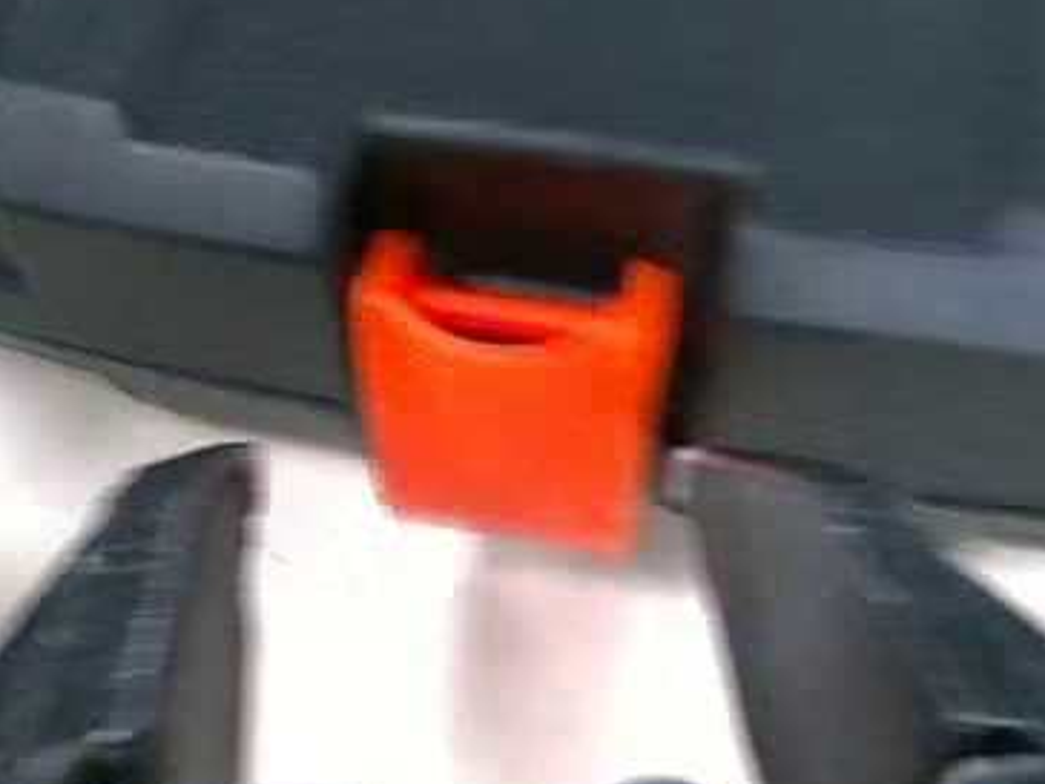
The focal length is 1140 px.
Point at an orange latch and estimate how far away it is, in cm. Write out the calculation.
Pixel: (512, 409)
Edge pixels: (353, 355), (657, 414)
Apparent size = sqrt((657 - 353)^2 + (414 - 355)^2) = 310 px
Actual size: about 3.1 cm
Distance from the camera = focal length * actual size / apparent size = 1140 * 3.1 / 310 = 11.4 cm
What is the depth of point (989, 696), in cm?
6.6
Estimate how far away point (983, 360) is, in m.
0.098
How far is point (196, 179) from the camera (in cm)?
11.1
